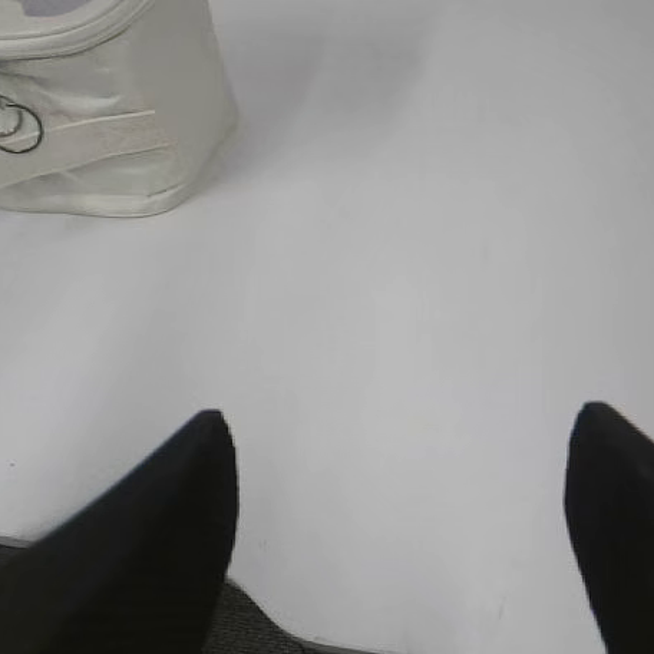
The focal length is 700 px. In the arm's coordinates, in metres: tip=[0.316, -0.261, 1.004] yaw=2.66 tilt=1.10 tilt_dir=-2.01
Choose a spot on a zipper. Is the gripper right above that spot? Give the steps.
Zipper: at (7, 122)
Spot straight below the gripper: below the image
Gap right in the image ~ -0.201 m
Gap up in the image ~ 0.247 m
Image right, in the arm's axes = (cos(yaw), sin(yaw)) = (cos(2.66), sin(2.66)) = (-0.886, 0.463)
Image up, in the arm's axes = (-sin(yaw), cos(yaw)) = (-0.463, -0.886)
Move = gap right * image right + gap up * image up = -0.201 * (-0.886, 0.463) + 0.247 * (-0.463, -0.886) = (0.064, -0.312) m
Goal = tip + move = (0.316, -0.261) + (0.064, -0.312) = (0.380, -0.573) m
Length of the move = sqrt(0.064**2 + (-0.312)**2) = 0.318 m
Lined up (within 0.02 m)? 0.318 >= 0.02, so no
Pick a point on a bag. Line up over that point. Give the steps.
Bag: at (93, 106)
Spot straight below the gripper: below the image
Gap right in the image ~ -0.158 m
Gap up in the image ~ 0.253 m
Image right, in the arm's axes = (cos(yaw), sin(yaw)) = (cos(2.66), sin(2.66)) = (-0.886, 0.463)
Image up, in the arm's axes = (-sin(yaw), cos(yaw)) = (-0.463, -0.886)
Move = gap right * image right + gap up * image up = -0.158 * (-0.886, 0.463) + 0.253 * (-0.463, -0.886) = (0.023, -0.297) m
Goal = tip + move = (0.316, -0.261) + (0.023, -0.297) = (0.339, -0.558) m
Length of the move = sqrt(0.023**2 + (-0.297)**2) = 0.298 m
Lined up to begin with (within 0.02 m)? 0.298 >= 0.02, so no
